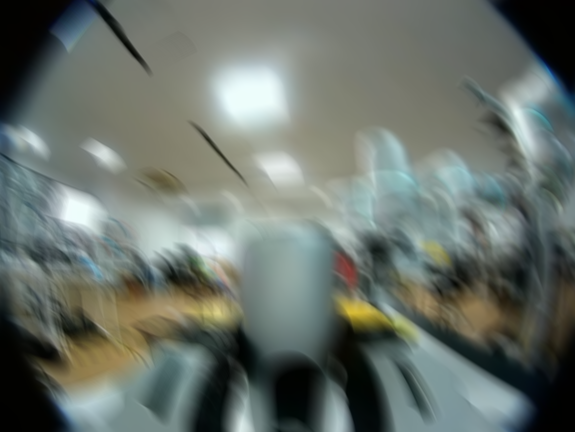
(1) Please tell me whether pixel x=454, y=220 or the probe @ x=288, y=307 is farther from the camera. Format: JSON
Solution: {"result": "pixel x=454, y=220"}
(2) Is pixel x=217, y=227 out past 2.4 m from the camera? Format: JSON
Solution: {"result": true}
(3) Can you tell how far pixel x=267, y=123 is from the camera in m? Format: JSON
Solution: {"result_m": 2.23}
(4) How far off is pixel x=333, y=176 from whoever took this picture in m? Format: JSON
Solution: {"result_m": 3.88}
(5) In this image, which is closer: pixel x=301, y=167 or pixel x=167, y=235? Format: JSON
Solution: {"result": "pixel x=301, y=167"}
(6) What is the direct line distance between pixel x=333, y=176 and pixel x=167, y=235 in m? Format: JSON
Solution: {"result_m": 4.78}
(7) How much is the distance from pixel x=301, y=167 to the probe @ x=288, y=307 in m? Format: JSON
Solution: {"result_m": 3.58}
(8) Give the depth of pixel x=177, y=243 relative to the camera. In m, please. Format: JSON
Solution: {"result_m": 5.07}
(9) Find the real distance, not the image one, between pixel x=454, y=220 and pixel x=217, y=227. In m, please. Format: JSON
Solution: {"result_m": 6.76}
